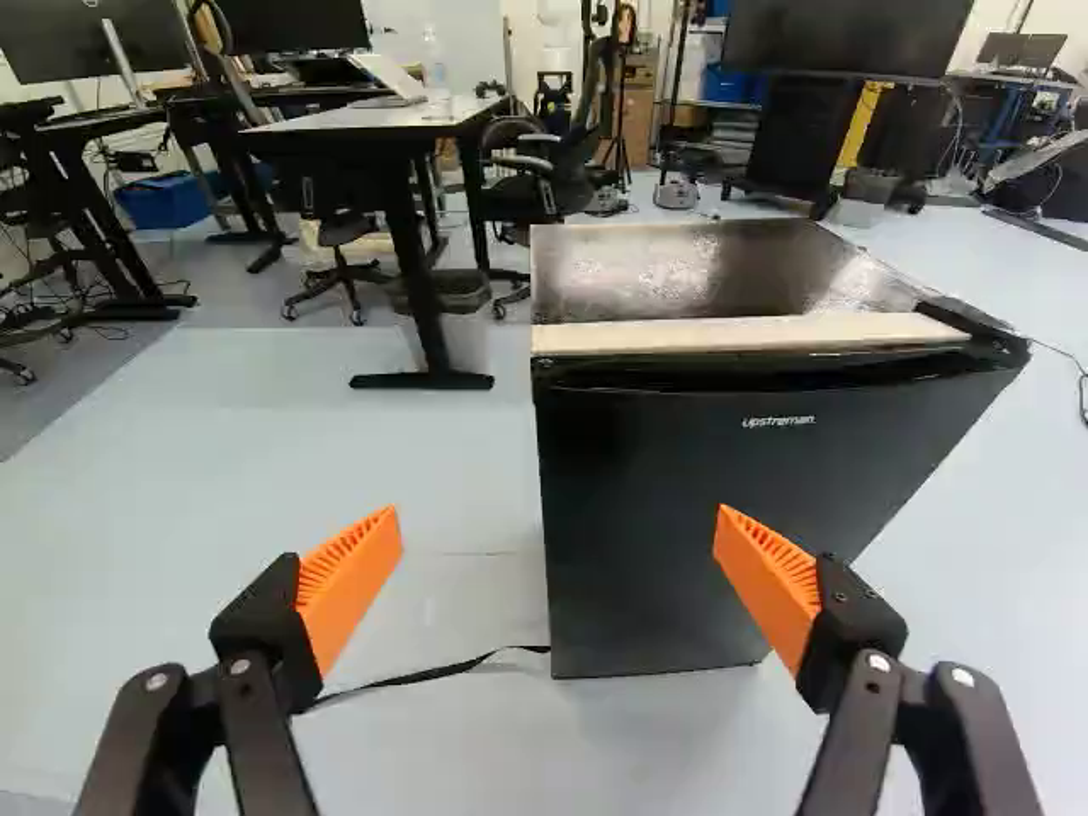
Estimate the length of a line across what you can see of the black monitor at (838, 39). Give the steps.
True size ≈ 152.5 cm
Edge pixels: (726, 39), (957, 39)
Apparent size = 957 - 726 = 231 px
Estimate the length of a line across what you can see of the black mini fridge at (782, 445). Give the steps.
True size ≈ 45.3 cm
Edge pixels: (539, 452), (958, 441)
Apparent size = √((958 - 539)² + (452 - 441)²) = 419 px
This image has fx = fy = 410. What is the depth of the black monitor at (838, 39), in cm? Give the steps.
Distance = focal length · true size / apparent size = 410 · 152.5 / 231 = 270.7 cm
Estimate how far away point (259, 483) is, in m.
1.268
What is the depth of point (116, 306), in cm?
212.8
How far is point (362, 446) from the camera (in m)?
1.386
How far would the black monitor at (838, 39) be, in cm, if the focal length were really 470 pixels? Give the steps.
Distance = focal length · true size / apparent size = 470 · 152.5 / 231 = 310.3 cm
